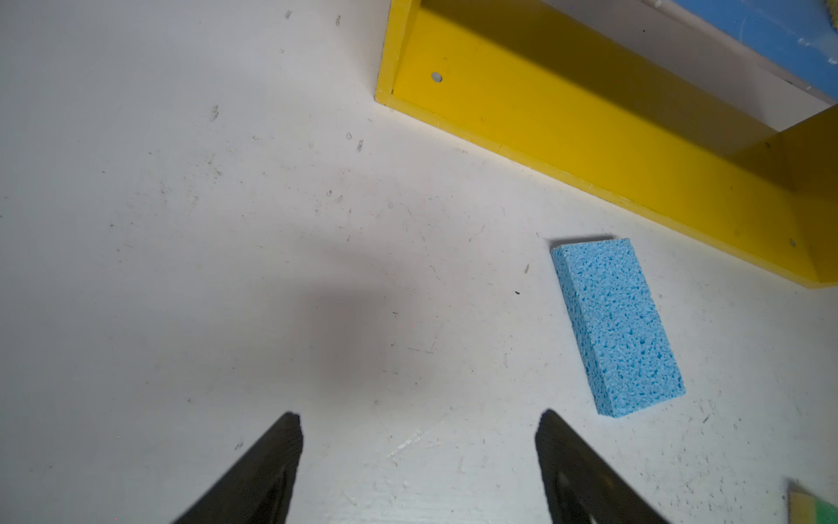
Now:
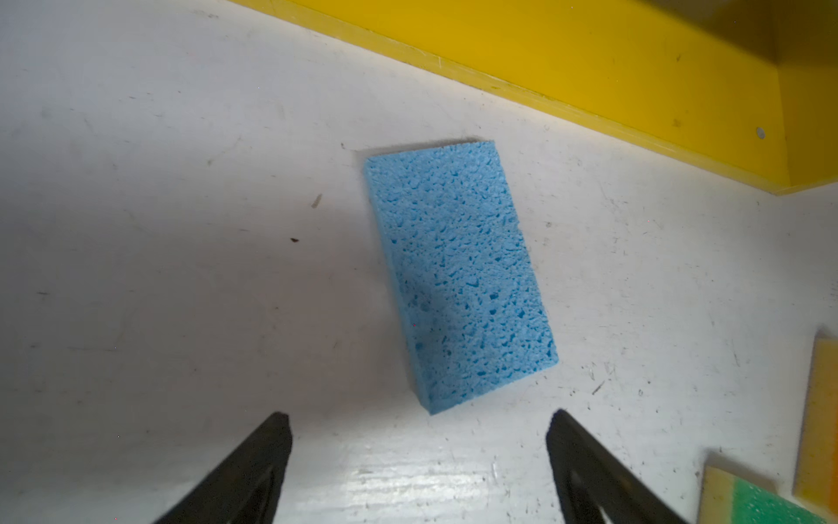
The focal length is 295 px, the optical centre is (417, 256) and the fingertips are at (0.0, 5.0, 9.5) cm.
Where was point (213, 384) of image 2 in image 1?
[482, 381]
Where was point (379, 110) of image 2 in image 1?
[555, 213]
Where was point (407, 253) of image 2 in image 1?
[590, 308]
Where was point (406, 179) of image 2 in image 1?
[584, 260]
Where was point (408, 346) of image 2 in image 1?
[589, 370]
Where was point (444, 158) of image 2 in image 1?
[603, 248]
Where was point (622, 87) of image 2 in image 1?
[698, 206]
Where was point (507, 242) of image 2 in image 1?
[645, 306]
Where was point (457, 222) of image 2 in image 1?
[615, 290]
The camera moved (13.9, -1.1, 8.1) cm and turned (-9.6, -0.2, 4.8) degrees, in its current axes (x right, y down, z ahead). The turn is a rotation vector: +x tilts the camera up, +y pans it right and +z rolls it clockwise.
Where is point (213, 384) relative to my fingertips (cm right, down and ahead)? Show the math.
In image 1: (482, 381)
Lens distortion: small
With the camera's turn undone = (482, 381) rotated by (9.6, 0.2, -4.8) degrees = (487, 321)
Shift in x = 487 - 213 = 274 px
Pixels from centre = 487 - 417 = 70 px
Depth = (focal length * move right - pixels from centre * move ahead) / shift = (295 * 13.9 - 70 * 8.1) / 274 = (4100.5 - 567) / 274 = 3533.5 / 274 = 12.9 cm
Right of the camera ≈ -9.0 cm
Down from the camera ≈ 5.2 cm
Offset = (right, down, depth) - fingertips = (-9.0, 5.2, 12.9) - (0.0, 5.0, 9.5) = (-9.0, 0.2, 3.4) cm
Between the fingers? no
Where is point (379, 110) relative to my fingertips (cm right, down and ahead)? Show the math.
In image 1: (555, 213)
Lens distortion: small
With the camera's turn undone = (555, 213) rotated by (9.6, 0.2, -4.8) degrees = (556, 148)
Shift in x = 556 - 379 = 177 px
Pixels from centre = 556 - 417 = 139 px
Depth = (focal length * move right - pixels from centre * move ahead) / shift = (295 * 13.9 - 139 * 8.1) / 177 = (4100.5 - 1125.9) / 177 = 2974.6 / 177 = 16.8 cm
Right of the camera ≈ -2.1 cm
Down from the camera ≈ -7.8 cm
Offset = (right, down, depth) - fingertips = (-2.1, -7.8, 16.8) - (0.0, 5.0, 9.5) = (-2.1, -12.8, 7.3) cm
Between the fingers? no
